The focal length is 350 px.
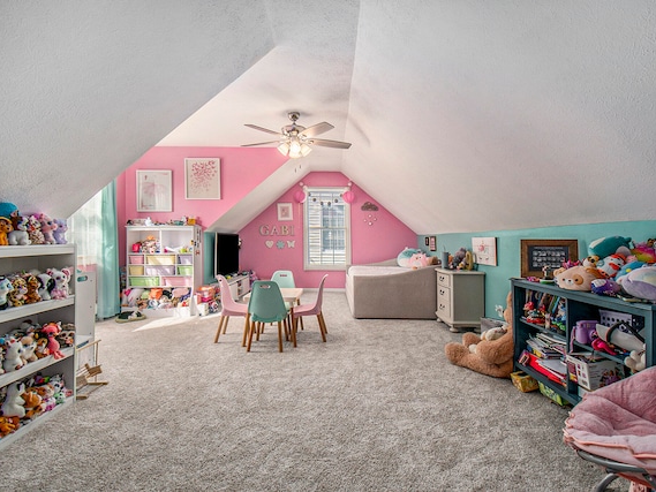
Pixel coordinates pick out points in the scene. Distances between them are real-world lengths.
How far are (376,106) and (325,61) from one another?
0.69 meters

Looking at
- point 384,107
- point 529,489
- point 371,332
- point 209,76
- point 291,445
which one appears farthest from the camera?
point 371,332

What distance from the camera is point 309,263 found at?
7.73 metres

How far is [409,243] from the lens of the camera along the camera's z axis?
302 inches

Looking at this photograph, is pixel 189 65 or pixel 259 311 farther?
pixel 259 311

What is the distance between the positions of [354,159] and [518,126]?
3.80m

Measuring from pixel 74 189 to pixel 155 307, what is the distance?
3011 mm

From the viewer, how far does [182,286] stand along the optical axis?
17.4 ft

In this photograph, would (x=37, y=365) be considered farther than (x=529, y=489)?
Yes

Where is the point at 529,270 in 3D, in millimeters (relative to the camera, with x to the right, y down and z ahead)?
(1718, 205, 3003)

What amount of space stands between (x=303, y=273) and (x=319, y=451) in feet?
19.3

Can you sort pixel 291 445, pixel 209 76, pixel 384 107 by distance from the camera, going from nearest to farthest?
pixel 291 445, pixel 209 76, pixel 384 107

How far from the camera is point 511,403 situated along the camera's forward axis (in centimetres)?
237

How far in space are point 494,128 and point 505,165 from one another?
16.7 inches

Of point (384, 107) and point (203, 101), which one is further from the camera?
point (384, 107)

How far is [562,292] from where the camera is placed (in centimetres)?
219

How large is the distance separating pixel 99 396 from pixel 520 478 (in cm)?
271

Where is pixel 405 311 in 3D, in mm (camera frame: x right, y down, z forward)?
(1066, 906, 4870)

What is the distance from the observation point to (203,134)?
190 inches

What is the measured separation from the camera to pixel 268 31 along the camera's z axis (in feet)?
7.56

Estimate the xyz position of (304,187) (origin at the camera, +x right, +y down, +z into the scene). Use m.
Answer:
(-0.50, -1.26, 7.57)

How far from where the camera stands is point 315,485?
1592 millimetres

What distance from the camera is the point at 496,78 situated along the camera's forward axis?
1.90 metres
